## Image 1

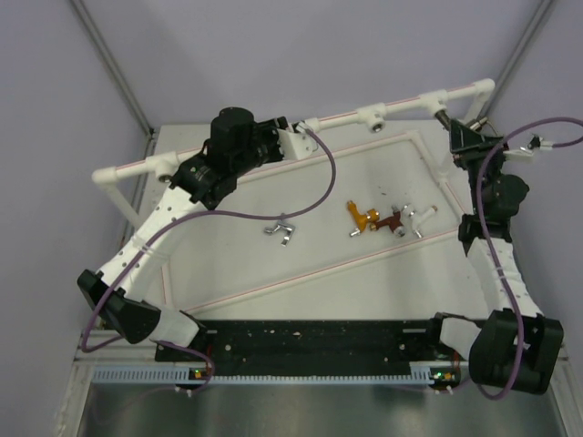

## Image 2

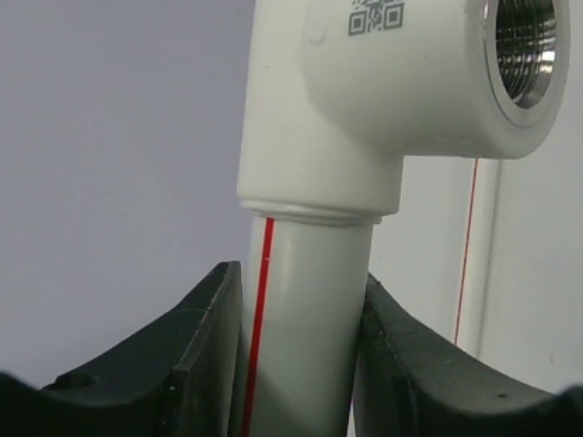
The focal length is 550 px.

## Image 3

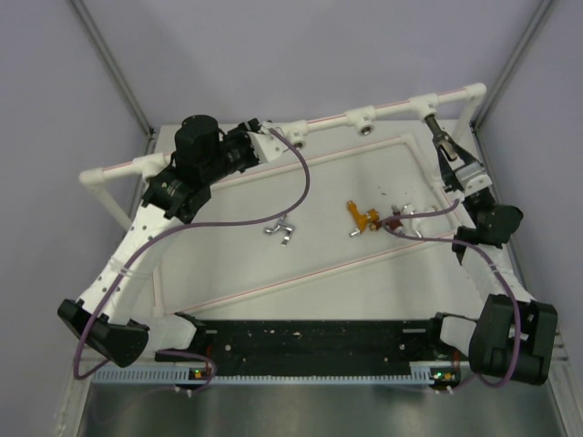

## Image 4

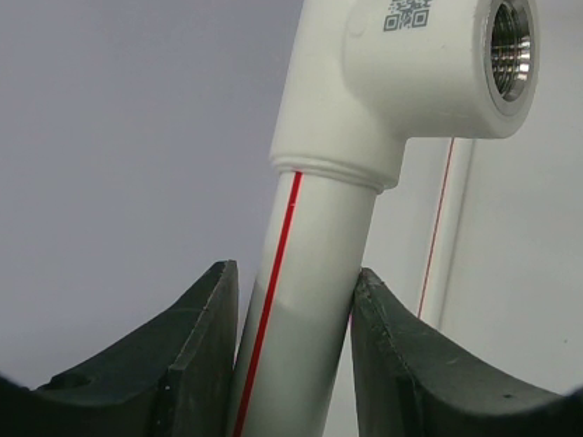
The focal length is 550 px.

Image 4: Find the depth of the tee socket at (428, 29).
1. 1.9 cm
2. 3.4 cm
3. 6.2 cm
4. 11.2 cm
4
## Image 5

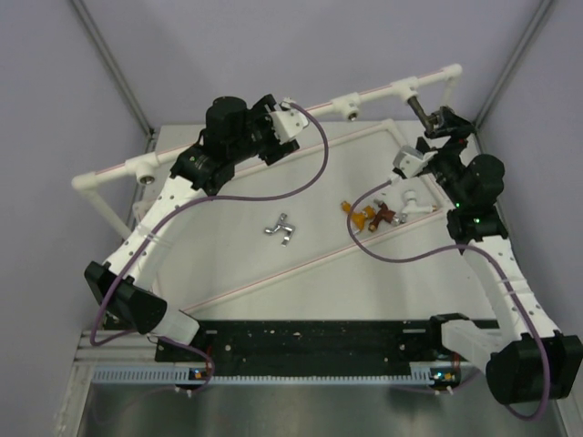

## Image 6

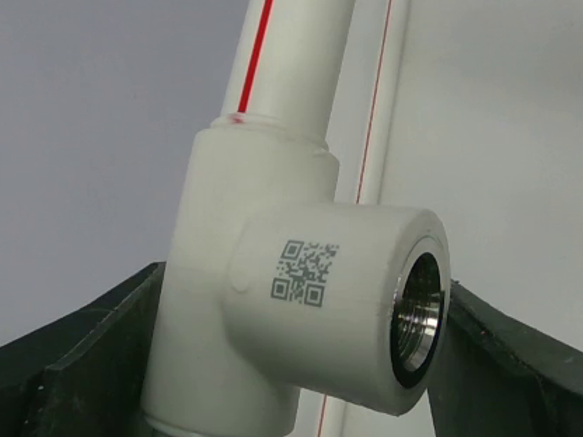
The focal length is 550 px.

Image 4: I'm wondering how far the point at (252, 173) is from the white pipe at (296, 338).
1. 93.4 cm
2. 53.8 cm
2
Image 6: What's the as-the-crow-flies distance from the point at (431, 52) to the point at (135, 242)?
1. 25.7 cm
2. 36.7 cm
2
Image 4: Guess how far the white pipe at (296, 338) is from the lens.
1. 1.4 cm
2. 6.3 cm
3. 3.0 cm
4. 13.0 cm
4
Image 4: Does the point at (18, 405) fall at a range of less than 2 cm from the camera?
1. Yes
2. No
2
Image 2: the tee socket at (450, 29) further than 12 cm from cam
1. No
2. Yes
1
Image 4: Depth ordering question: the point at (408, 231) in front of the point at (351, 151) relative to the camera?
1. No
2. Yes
1
